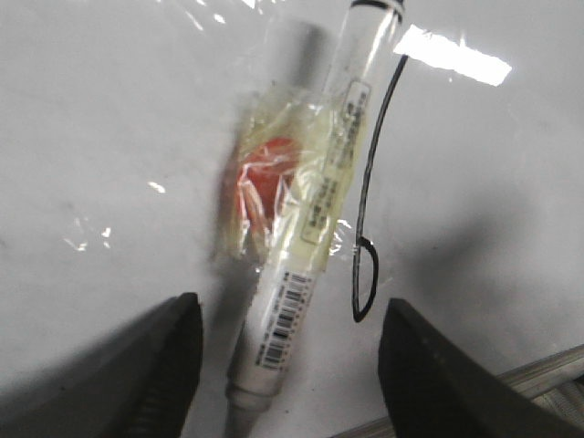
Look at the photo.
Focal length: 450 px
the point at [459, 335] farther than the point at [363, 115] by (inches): 3
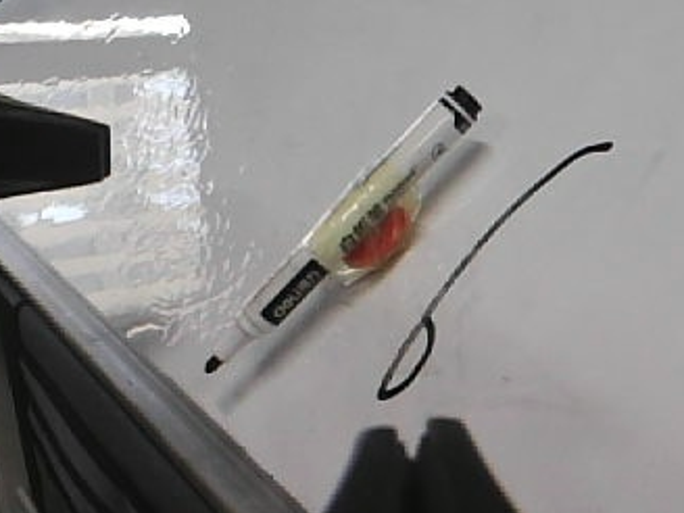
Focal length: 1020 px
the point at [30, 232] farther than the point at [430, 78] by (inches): 8
